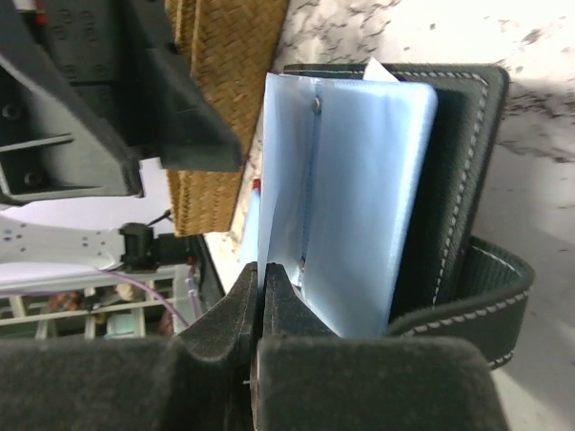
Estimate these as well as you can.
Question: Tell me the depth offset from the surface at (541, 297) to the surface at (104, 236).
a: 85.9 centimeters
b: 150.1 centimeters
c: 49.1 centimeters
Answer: c

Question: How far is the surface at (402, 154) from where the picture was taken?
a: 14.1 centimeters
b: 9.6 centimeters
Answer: b

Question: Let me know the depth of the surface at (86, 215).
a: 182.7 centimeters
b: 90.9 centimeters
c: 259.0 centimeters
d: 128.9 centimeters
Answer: b

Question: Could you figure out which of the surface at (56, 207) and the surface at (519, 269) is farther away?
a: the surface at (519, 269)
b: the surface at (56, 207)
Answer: b

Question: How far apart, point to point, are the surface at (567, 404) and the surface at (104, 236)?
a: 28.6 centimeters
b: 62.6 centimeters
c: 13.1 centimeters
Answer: b

